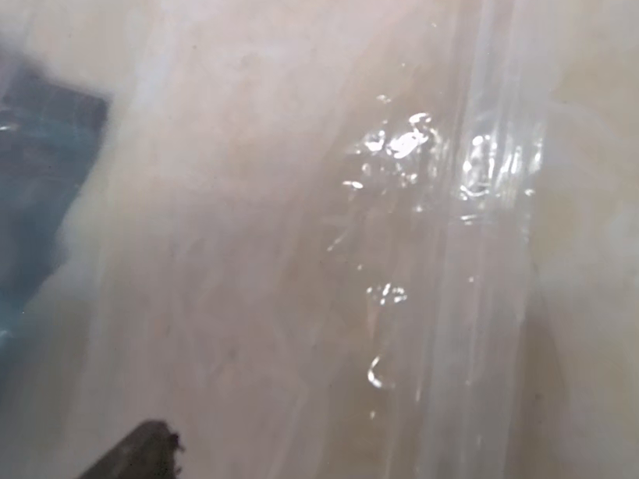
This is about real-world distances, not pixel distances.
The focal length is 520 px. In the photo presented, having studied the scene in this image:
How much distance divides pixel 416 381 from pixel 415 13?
0.326 ft

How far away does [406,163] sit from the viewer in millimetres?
148

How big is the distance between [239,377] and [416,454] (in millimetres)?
54

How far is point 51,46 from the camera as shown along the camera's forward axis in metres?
0.21

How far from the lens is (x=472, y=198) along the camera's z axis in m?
0.14

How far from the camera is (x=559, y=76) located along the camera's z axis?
0.435ft

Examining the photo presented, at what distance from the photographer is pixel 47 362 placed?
0.624 feet

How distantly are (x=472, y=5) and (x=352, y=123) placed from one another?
0.162ft

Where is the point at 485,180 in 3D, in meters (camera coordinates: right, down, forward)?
(0.046, -0.015, 0.139)

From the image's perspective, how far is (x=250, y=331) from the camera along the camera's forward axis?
0.535 ft

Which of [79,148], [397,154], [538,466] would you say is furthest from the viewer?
[79,148]

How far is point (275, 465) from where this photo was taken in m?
0.16

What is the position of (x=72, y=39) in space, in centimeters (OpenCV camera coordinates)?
(-9.1, -7.2, 20.6)

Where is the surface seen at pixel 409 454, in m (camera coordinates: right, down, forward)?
(0.024, 0.050, 0.140)

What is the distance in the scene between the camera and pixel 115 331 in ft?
0.60

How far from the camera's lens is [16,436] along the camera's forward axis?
7.53 inches

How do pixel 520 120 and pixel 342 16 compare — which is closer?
pixel 520 120

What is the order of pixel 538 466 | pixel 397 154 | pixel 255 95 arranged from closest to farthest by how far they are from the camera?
pixel 538 466 < pixel 397 154 < pixel 255 95

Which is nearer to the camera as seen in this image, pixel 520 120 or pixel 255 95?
pixel 520 120

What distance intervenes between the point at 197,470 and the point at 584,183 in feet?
0.43

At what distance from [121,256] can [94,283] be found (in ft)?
0.04

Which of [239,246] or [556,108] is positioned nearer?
[556,108]

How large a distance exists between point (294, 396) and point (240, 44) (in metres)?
0.10
